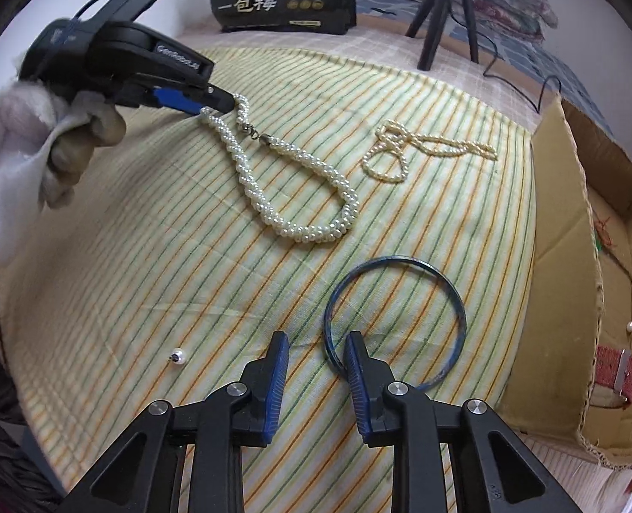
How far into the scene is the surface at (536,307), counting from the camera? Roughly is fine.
4 inches
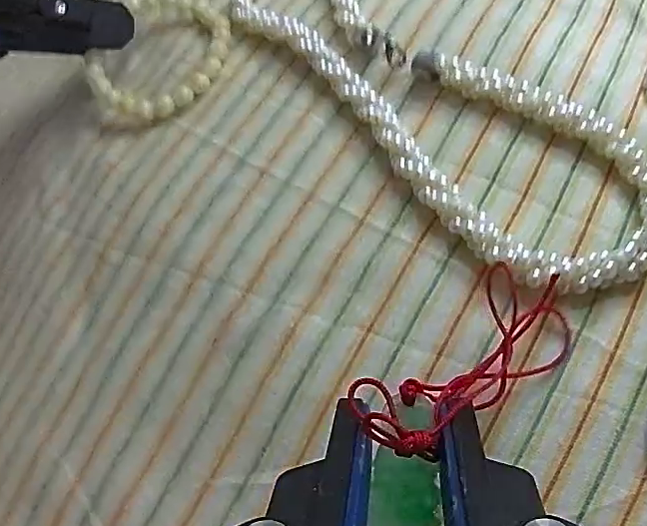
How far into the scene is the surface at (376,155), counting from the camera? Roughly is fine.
7 inches
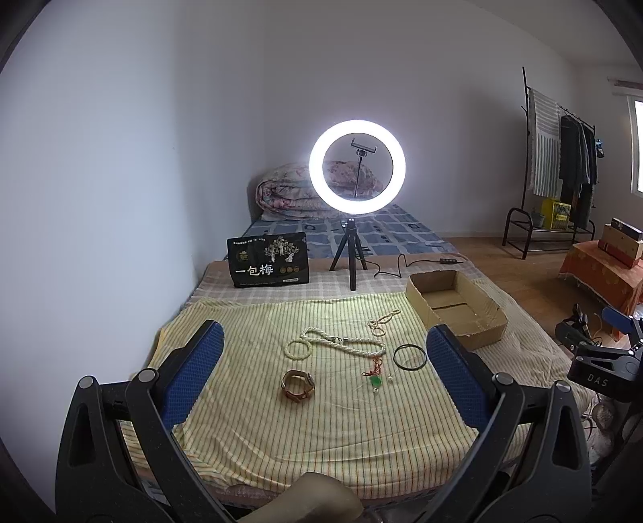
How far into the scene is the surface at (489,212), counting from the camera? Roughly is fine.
77 inches
